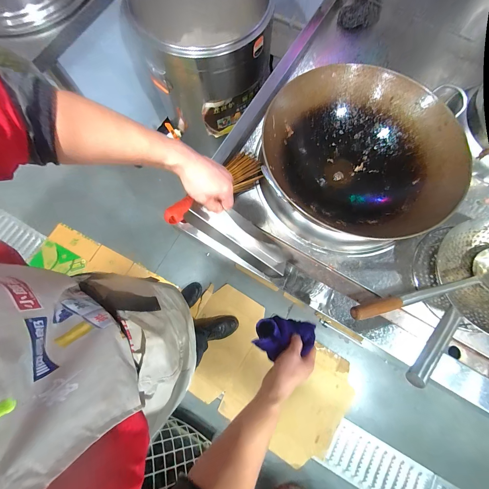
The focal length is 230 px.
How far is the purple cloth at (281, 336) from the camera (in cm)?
48.9
